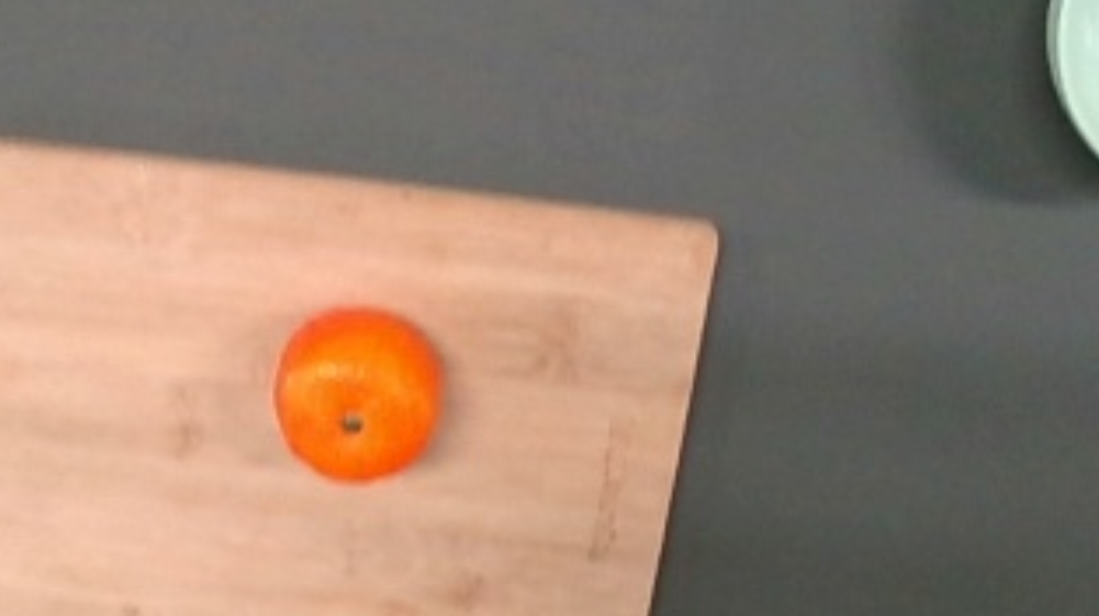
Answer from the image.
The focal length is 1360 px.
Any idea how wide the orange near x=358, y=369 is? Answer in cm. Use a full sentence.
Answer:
Width-wise, the orange near x=358, y=369 comes in at 6.4 cm.
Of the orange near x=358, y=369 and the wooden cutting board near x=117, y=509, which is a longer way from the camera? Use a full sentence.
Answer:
Of the orange near x=358, y=369 and the wooden cutting board near x=117, y=509, the one with the larger depth is the wooden cutting board.
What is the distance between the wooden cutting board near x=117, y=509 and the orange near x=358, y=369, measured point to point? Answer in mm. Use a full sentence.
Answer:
Measured point to point, the wooden cutting board near x=117, y=509 and the orange near x=358, y=369 are 151 mm apart.
